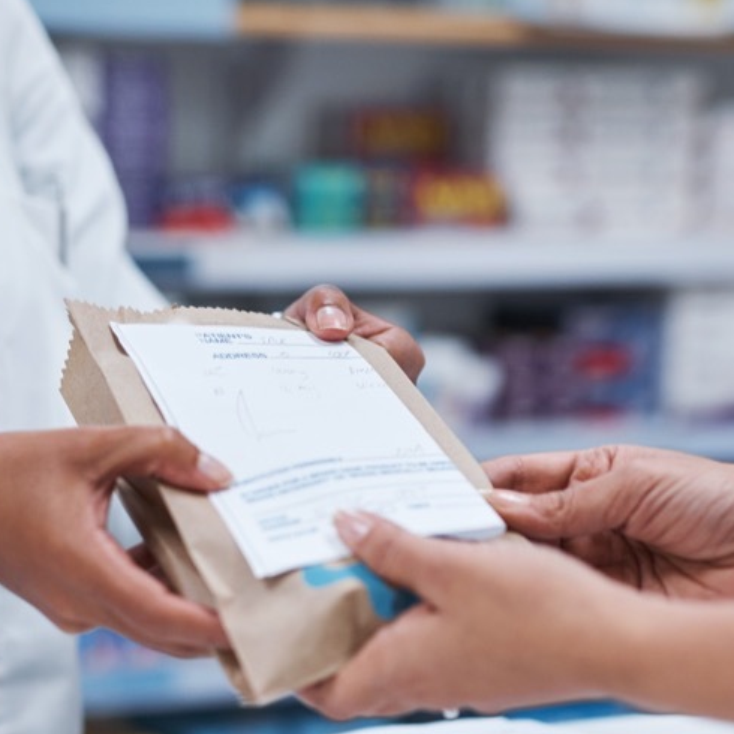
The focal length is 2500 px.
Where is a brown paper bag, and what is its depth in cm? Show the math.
Pixel: (204, 546)
Opposite edges: (78, 301), (337, 667)
Span in the image = √((337 - 78)² + (667 - 301)²) = 448 px
True span ≈ 18.0 cm
Depth = focal length × true span / span in the image = 2500 × 18.0 / 448 = 100.4 cm
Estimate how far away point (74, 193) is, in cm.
145.7
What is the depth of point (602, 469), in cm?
123.6
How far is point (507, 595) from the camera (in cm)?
97.1
